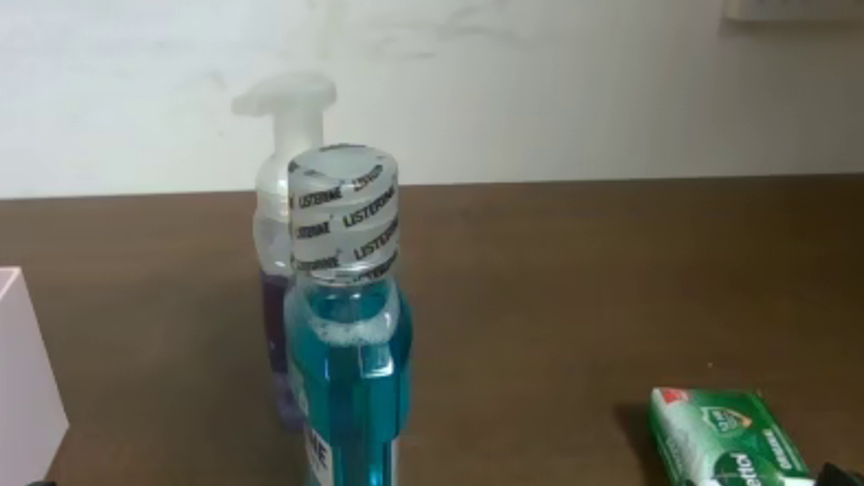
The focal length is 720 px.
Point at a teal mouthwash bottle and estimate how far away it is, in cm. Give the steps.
Pixel: (346, 306)
Edges: (295, 392), (407, 392)
Span in the image = 407 - 295 = 112 px
Physical span ≈ 3.4 cm
Distance from the camera = focal length * physical span / span in the image = 720 * 3.4 / 112 = 21.9 cm
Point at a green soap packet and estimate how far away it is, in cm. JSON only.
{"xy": [741, 480], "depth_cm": 28.9}
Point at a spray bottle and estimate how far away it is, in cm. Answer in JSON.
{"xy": [293, 97], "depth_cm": 58.6}
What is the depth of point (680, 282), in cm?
49.4
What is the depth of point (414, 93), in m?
0.606
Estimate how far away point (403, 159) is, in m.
0.634
